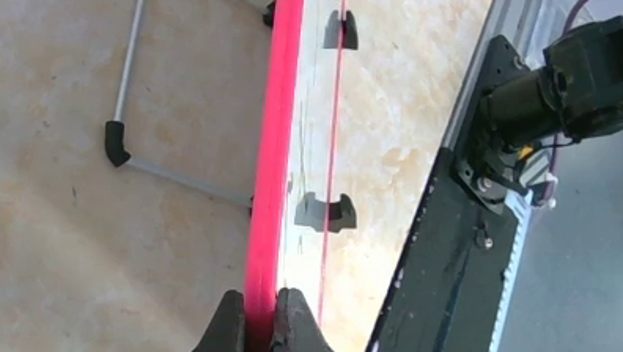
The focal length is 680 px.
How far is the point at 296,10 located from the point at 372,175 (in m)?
0.391

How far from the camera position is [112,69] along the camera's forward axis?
0.396 m

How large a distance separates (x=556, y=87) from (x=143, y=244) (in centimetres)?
38.2

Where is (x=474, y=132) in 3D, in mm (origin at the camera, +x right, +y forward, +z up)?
(147, 637, 39)

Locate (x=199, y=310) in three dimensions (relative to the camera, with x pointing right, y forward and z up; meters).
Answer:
(-0.067, 0.395, -0.080)

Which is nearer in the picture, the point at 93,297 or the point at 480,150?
the point at 93,297

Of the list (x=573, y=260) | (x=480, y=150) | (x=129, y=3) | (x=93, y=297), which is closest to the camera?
(x=93, y=297)

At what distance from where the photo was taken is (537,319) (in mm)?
639

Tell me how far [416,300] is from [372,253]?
2.19 inches

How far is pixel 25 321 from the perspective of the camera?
0.324 metres

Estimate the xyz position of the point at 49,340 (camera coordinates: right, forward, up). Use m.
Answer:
(-0.132, 0.329, -0.083)

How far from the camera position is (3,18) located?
0.358 meters

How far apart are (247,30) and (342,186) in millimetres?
131

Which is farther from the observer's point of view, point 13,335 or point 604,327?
point 604,327

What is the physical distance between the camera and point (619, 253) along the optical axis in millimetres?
793

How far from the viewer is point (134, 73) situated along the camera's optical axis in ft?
1.334

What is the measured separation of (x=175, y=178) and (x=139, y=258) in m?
0.055

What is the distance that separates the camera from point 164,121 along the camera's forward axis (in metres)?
0.412

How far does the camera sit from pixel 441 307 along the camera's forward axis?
548 mm

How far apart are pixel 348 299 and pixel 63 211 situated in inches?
8.53

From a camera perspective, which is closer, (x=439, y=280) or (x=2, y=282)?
(x=2, y=282)

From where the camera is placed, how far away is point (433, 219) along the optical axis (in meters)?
0.571

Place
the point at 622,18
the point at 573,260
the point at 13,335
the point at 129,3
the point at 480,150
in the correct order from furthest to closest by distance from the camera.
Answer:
the point at 573,260 → the point at 480,150 → the point at 622,18 → the point at 129,3 → the point at 13,335
